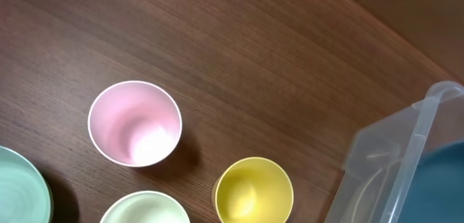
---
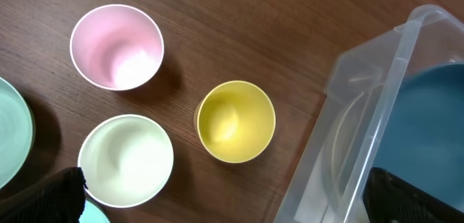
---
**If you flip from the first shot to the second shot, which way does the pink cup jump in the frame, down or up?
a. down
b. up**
b

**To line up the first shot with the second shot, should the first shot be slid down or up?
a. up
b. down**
a

